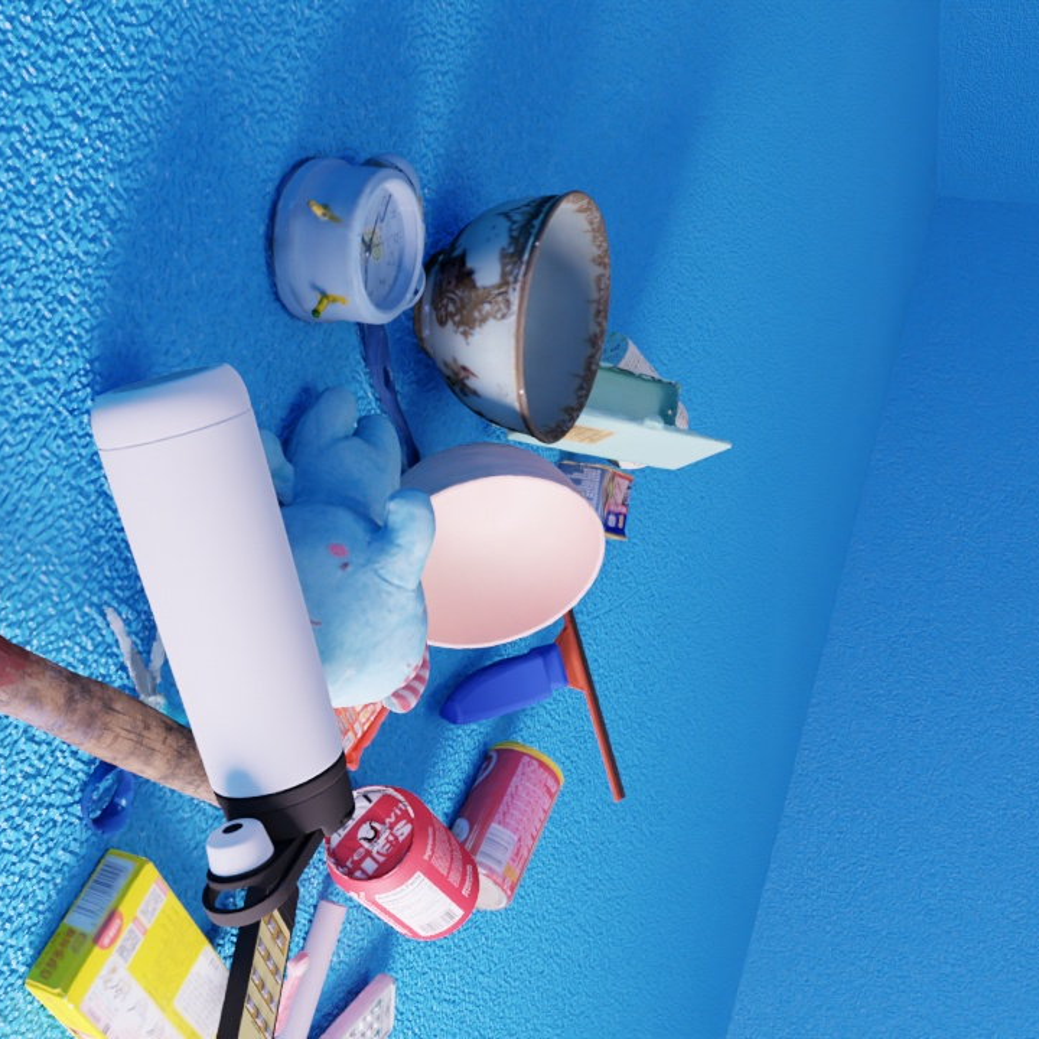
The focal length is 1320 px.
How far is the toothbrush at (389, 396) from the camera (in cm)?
81.9
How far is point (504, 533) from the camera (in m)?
0.813
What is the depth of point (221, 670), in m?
0.553
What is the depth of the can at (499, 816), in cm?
106.4
